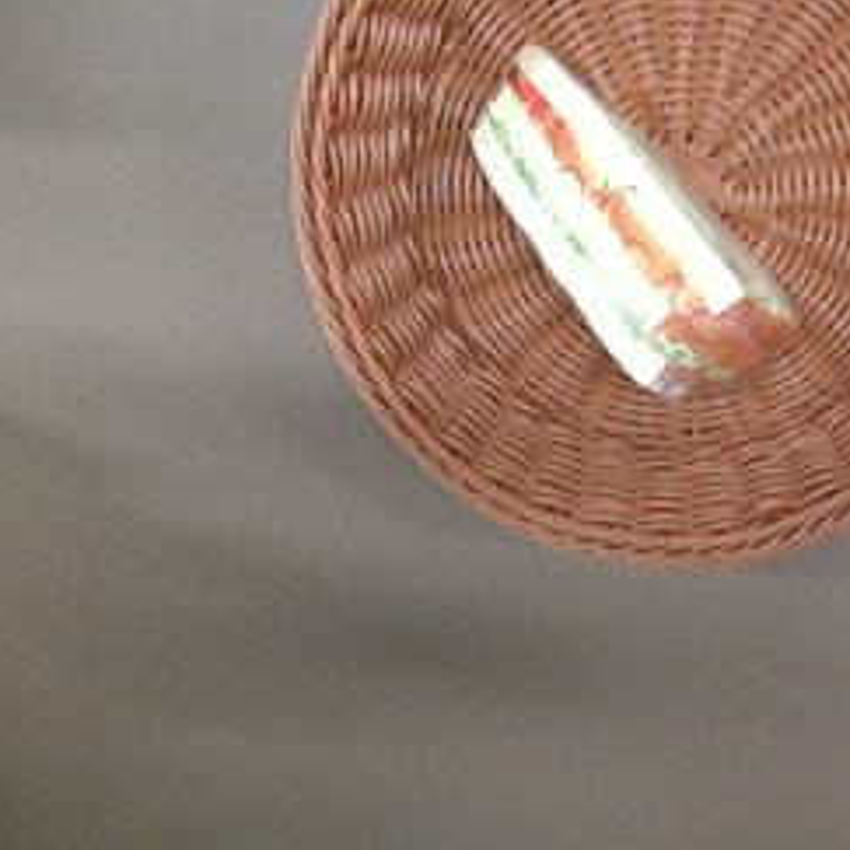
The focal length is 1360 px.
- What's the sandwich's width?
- The sandwich measures 2.2 in across.
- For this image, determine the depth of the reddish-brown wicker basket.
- The distance between the camera and the reddish-brown wicker basket comes out to 21.5 in.
